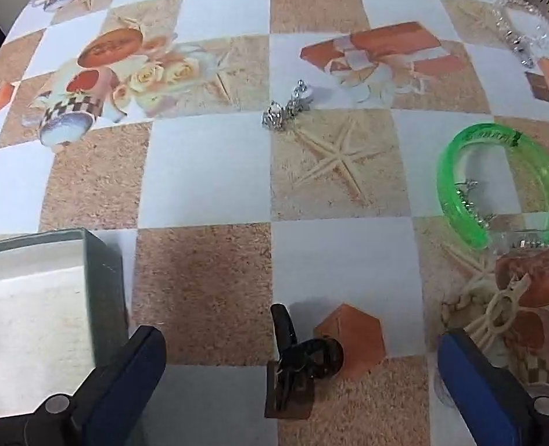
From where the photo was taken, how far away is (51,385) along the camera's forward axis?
0.455 ft

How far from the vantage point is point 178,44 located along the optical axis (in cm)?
21.1

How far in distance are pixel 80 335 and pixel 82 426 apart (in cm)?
9.8

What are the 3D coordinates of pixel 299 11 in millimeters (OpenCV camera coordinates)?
(15, -146, 216)

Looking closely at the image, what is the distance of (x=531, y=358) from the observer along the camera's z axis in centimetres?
13.3

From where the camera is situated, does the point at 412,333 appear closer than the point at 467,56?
Yes

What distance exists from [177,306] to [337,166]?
0.101 meters

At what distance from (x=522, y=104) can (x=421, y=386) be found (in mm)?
185

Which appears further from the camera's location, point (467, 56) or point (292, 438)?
point (467, 56)

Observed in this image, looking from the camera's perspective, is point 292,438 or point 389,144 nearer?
point 292,438

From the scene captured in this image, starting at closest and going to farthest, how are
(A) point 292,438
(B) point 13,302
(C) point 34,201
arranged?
1. (A) point 292,438
2. (B) point 13,302
3. (C) point 34,201

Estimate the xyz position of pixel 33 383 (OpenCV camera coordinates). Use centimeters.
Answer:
(-12.4, 8.0, 13.8)

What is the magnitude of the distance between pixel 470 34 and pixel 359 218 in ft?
0.569

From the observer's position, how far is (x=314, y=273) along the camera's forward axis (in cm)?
15.6

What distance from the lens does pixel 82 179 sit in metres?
0.181

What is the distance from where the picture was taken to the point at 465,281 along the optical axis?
5.87 inches

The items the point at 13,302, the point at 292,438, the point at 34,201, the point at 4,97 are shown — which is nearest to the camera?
the point at 292,438

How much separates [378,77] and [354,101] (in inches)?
1.01

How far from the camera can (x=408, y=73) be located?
19.2 cm

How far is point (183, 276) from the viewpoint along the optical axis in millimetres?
159

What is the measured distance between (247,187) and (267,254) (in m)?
0.035

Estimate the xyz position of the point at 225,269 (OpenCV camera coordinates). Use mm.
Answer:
(-22, 21, 159)

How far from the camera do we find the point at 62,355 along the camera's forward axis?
0.144 meters
